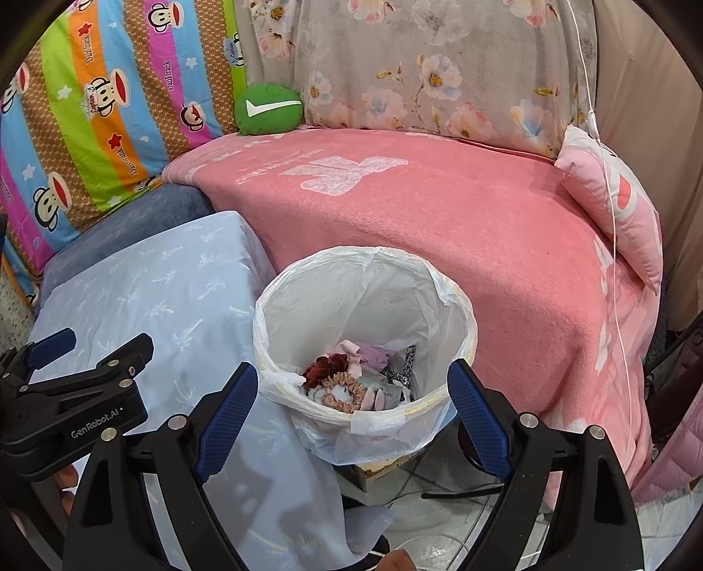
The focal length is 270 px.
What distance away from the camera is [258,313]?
0.29 m

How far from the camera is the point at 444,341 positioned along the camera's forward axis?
33.4 centimetres

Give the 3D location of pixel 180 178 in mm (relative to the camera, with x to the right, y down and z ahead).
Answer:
(-671, -456, 828)

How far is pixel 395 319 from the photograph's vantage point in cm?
43.3

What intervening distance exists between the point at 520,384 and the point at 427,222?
28.1 centimetres

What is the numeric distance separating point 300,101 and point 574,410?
59.26 inches

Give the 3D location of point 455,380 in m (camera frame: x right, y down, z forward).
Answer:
(0.042, 0.034, 0.102)

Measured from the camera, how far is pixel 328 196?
465mm

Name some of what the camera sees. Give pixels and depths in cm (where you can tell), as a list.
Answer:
- floor (438, 518): 62.9 cm
- white cord (613, 245)
- bed (461, 220): 38.9 cm
- pink pillow (620, 209)
- green cushion (268, 110): 104.7 cm
- striped monkey-print pillow (101, 113)

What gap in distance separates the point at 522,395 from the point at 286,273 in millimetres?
389

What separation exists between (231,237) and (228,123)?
1.04m

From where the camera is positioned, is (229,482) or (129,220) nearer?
(229,482)

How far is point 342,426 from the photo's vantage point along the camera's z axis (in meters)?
0.21

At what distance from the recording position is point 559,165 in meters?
0.37

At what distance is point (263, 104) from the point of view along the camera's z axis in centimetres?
103.4

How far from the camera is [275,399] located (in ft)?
0.75

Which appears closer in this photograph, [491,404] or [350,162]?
[491,404]

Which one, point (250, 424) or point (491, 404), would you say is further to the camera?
point (250, 424)
